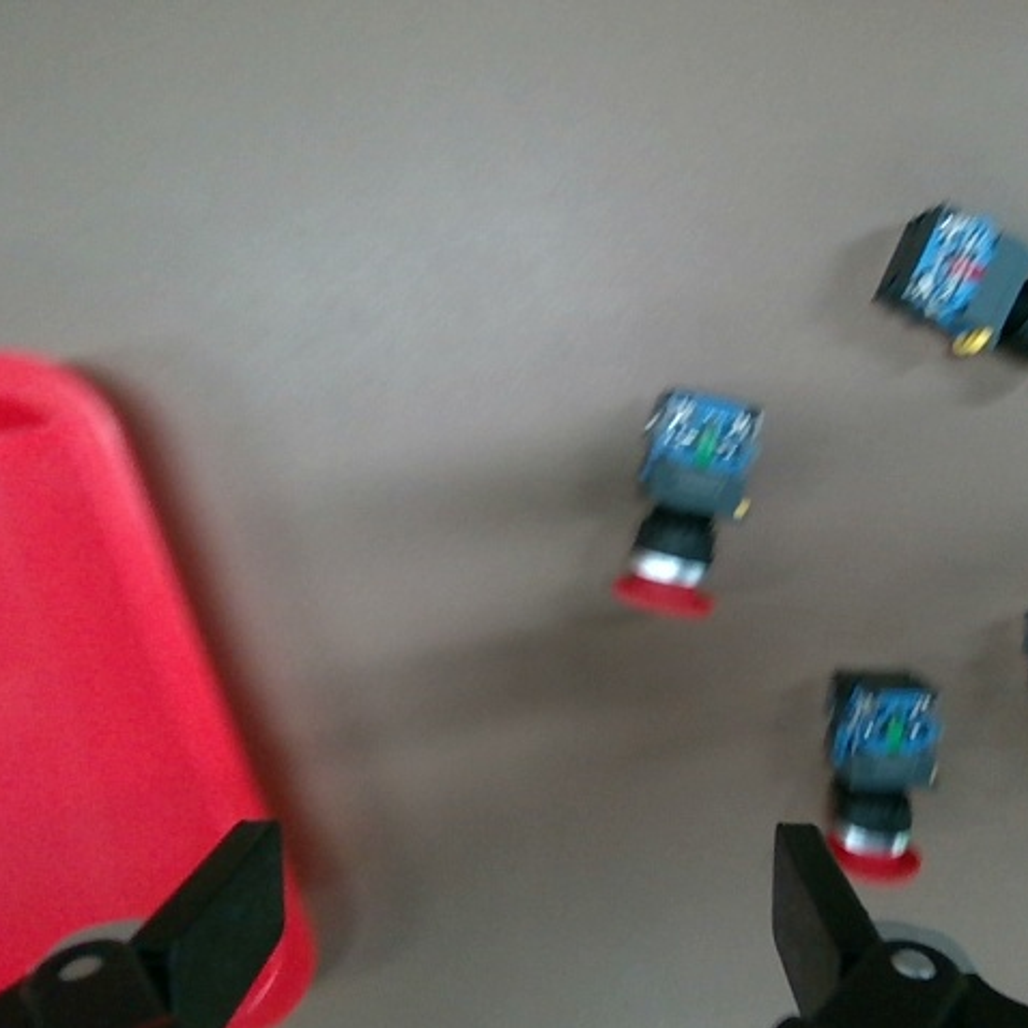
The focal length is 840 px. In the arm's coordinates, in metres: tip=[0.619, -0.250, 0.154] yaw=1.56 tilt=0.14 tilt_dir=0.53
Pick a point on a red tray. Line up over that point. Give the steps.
Red tray: at (67, 762)
Where the gripper would land: (526, 601)
Offset right in the picture ~ -0.175 m
Offset up in the picture ~ -0.054 m
Picture right, in the arm's axes = (cos(yaw), sin(yaw)) = (cos(1.56), sin(1.56)) = (0.011, 1.000)
Picture up, in the arm's axes = (-sin(yaw), cos(yaw)) = (-1.000, 0.011)
Move = offset right * picture right + offset up * picture up = -0.175 * (0.011, 1.000) + (-0.054) * (-1.000, 0.011) = (0.052, -0.176) m
New position = tip + move = (0.619, -0.250) + (0.052, -0.176) = (0.671, -0.426) m
Length of the move = sqrt(0.052**2 + (-0.176)**2) = 0.184 m
Lined up before moving (within 0.02 m)? 0.184 >= 0.02, so no
